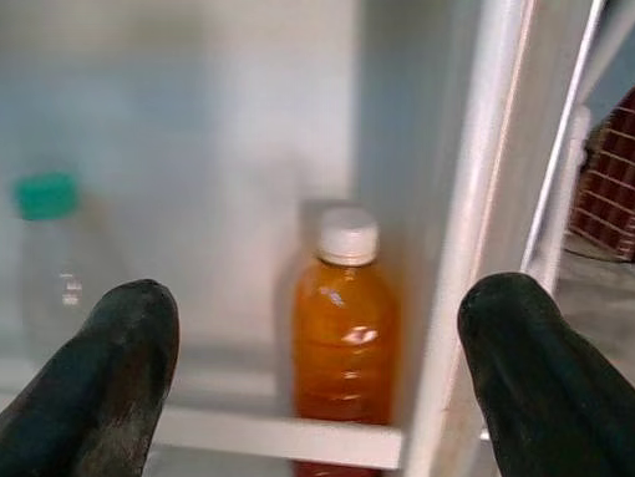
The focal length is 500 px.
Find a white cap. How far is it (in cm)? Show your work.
Pixel: (349, 229)
Edges: (320, 233), (377, 238)
Span in pixels = √((377 − 320)² + (238 − 233)²) = 57 px
Physical span ≈ 2.7 cm
Distance = focal length × physical span / span in pixels = 500 × 2.7 / 57 = 23.7 cm
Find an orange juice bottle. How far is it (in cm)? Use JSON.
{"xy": [346, 310], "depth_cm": 24.3}
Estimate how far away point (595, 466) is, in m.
0.062
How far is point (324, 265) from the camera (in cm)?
24.7
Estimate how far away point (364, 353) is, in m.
0.247
